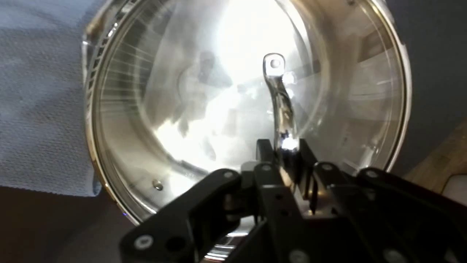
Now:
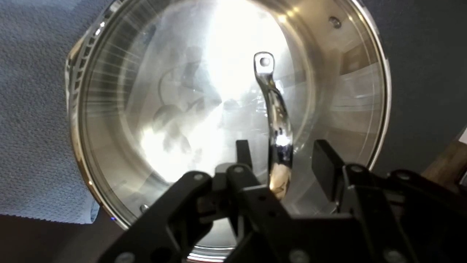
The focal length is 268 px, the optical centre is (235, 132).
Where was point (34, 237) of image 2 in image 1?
[44, 210]
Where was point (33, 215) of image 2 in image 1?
[41, 188]
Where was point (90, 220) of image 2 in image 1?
[93, 193]
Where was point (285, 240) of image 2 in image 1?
on the gripper
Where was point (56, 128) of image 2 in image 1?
[56, 104]
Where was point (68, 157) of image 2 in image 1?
[70, 131]
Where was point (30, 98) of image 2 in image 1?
[30, 75]
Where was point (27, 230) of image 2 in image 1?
[37, 203]
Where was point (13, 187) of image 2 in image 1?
[21, 161]
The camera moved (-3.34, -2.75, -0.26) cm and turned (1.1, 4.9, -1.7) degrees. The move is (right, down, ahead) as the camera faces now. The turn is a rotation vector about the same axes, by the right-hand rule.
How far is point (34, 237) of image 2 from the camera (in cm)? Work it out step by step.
Same point in image 1: (44, 210)
Lens distortion: small
Corrected for the turn = (44, 210) rotated by (-1.1, -4.9, 1.7) degrees = (3, 215)
Shift in x = 3 - 34 = -31 px
Pixels from centre = 3 - 235 = -232 px
Depth = (focal length * move right - pixels from centre * move ahead) / shift = (268 * (-3.34) - (-232) * (-0.26)) / (-31) = (-895.12 - 60.32) / (-31) = -955.44 / (-31) = 30.8 cm
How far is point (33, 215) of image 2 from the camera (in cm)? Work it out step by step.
Same point in image 1: (41, 188)
Lens distortion: small
Corrected for the turn = (41, 188) rotated by (-1.1, -4.9, 1.7) degrees = (1, 191)
Shift in x = 1 - 33 = -32 px
Pixels from centre = 1 - 235 = -234 px
Depth = (focal length * move right - pixels from centre * move ahead) / shift = (268 * (-3.34) - (-234) * (-0.26)) / (-32) = (-895.12 - 60.84) / (-32) = -955.96 / (-32) = 29.9 cm
